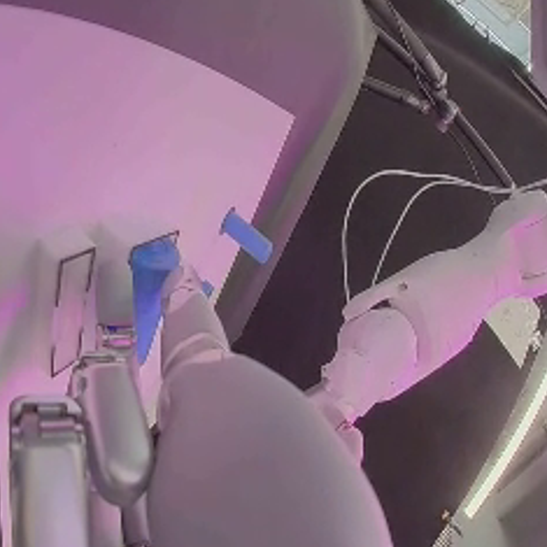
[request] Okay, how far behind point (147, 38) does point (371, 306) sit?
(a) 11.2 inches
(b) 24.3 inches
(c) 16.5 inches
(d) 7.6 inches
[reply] a
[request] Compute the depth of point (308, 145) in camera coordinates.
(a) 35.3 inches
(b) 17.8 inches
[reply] b
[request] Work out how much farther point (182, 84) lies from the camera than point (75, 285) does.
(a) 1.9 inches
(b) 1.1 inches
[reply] b
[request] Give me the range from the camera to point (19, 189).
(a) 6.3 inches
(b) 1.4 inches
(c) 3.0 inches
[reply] c
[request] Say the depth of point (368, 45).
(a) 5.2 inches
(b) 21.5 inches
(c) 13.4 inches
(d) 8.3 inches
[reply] b
